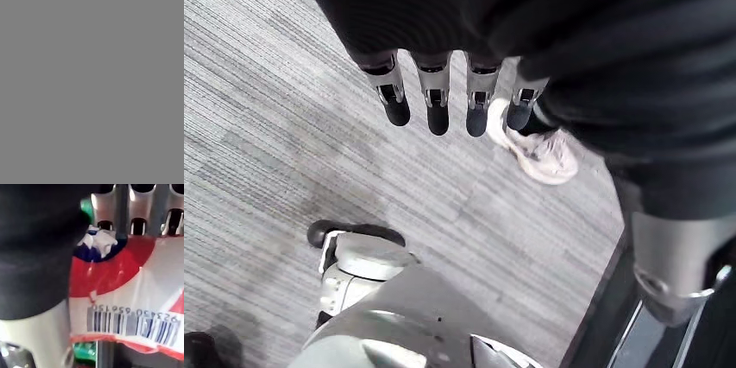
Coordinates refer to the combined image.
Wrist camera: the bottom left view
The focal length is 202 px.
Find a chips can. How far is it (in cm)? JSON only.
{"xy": [149, 294], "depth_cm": 9.1}
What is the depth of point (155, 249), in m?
0.098
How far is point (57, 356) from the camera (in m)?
0.081
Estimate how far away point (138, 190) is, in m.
0.134
